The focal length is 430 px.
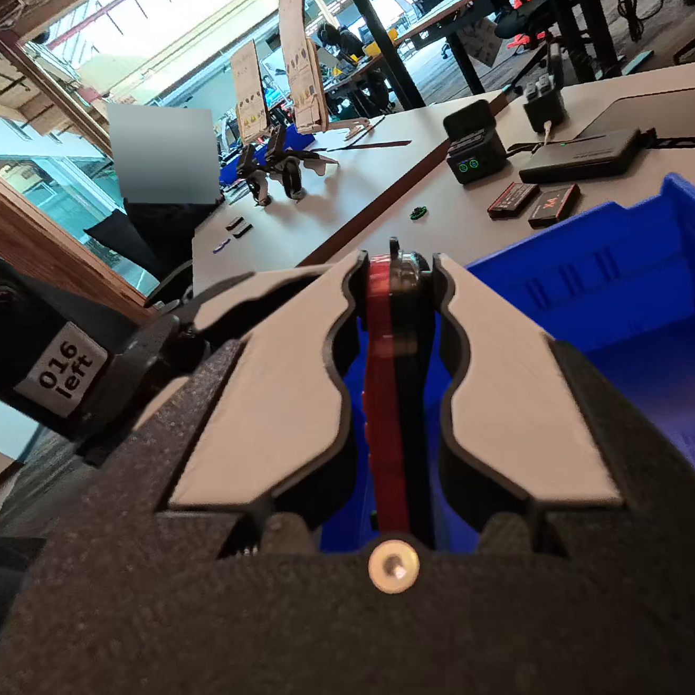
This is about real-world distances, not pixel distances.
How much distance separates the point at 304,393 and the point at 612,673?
59 millimetres

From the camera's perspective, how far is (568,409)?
75 mm

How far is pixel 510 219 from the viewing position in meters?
0.469

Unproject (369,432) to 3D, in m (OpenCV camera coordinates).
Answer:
(0.008, 0.026, 0.139)

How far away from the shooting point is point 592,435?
7.0 cm

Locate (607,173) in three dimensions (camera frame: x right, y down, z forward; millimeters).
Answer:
(279, -186, 400)

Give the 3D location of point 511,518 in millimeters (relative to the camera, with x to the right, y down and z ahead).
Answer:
(24, 24, 61)

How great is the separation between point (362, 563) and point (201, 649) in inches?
0.73

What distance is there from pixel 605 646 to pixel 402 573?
0.023m

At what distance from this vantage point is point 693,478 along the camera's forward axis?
6.2 centimetres

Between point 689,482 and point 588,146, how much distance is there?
49.0cm

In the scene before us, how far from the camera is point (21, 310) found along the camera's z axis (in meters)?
0.216

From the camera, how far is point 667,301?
0.251 meters

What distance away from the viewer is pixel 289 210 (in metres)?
1.106

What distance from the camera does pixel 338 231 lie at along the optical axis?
75.6 cm

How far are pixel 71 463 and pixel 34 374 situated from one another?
11.926 feet

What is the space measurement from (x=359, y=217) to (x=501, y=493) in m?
0.734

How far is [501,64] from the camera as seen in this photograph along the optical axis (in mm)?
3573
